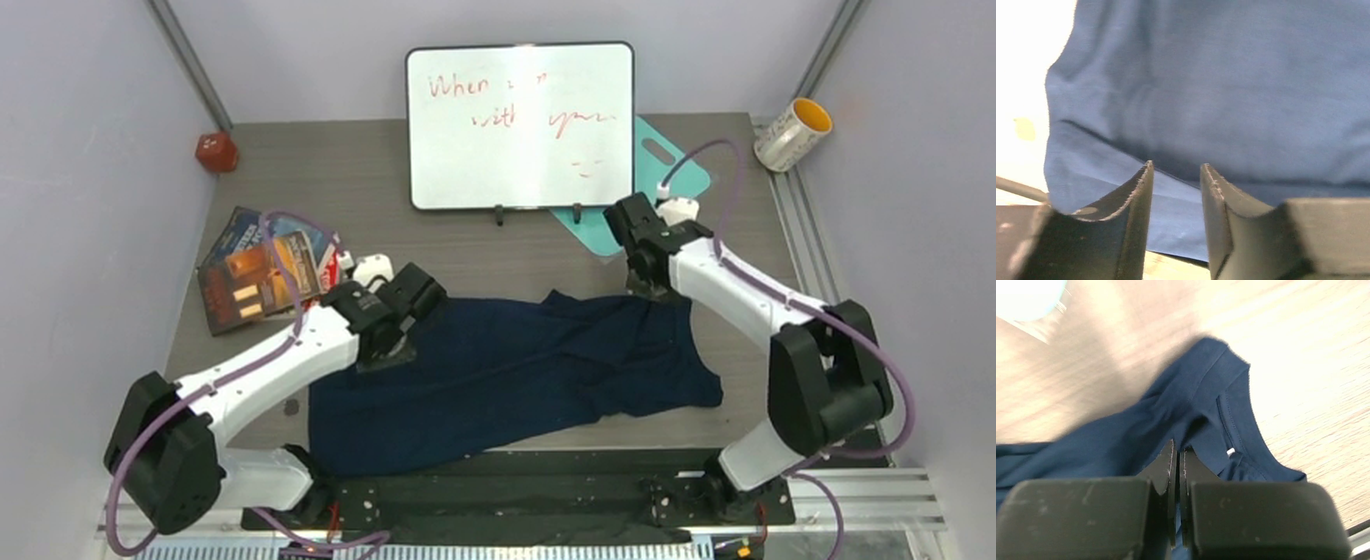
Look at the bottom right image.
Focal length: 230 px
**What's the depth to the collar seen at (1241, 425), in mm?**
~214 millimeters

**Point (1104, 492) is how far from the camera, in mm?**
~35 millimeters

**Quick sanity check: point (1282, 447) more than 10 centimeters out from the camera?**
yes

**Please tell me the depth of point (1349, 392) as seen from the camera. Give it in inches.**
~9.0 inches

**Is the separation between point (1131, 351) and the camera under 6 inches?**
no

